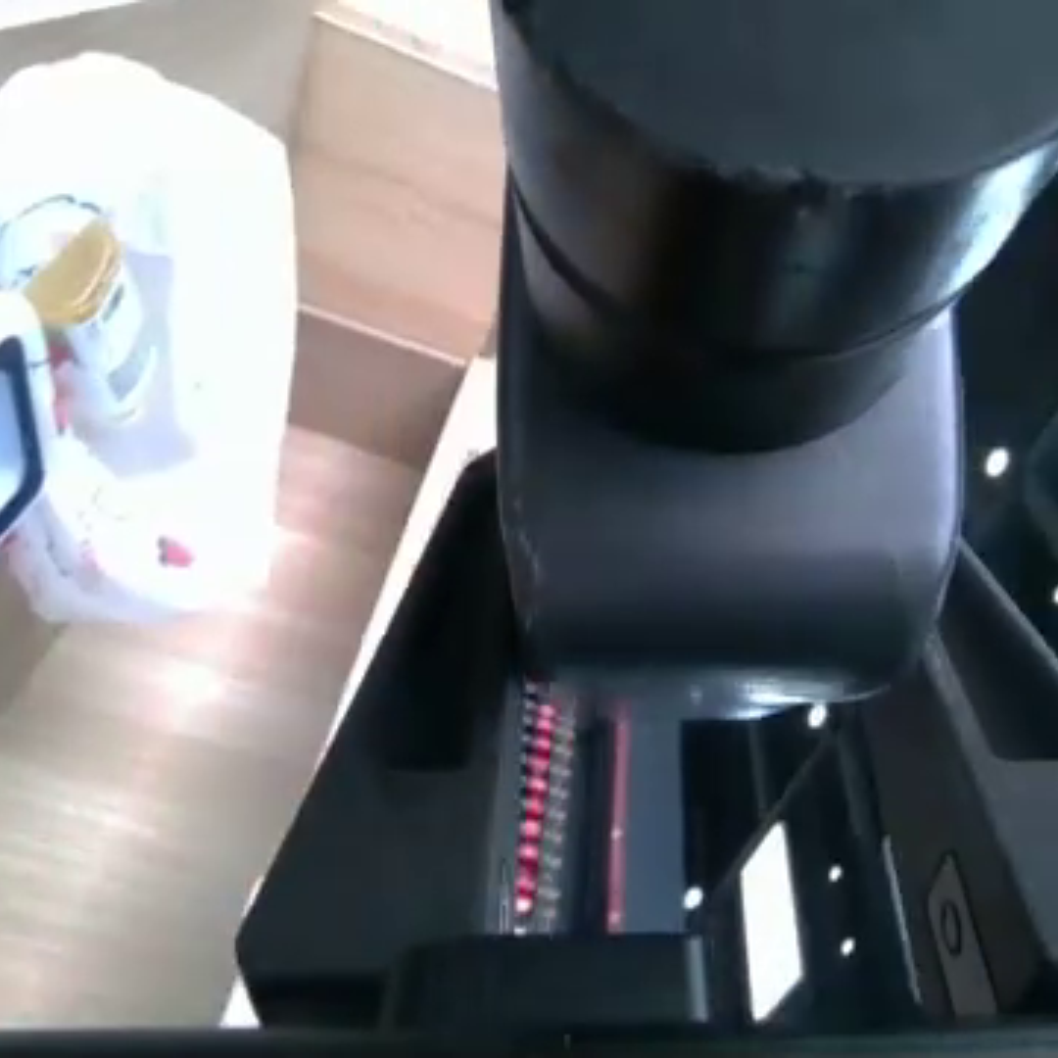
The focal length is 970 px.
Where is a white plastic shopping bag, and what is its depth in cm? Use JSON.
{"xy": [104, 145], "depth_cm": 43.9}
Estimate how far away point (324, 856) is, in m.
0.076
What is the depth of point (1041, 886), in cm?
7.1
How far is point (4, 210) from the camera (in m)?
0.432
